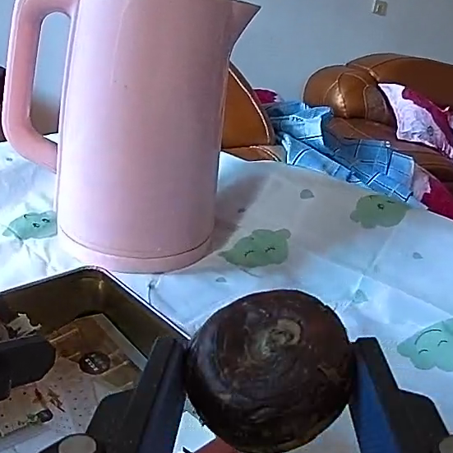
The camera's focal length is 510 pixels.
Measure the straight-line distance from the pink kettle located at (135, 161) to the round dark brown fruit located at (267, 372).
0.280 metres
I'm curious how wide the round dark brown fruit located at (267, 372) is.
0.037 metres
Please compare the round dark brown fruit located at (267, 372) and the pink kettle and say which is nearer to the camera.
The round dark brown fruit
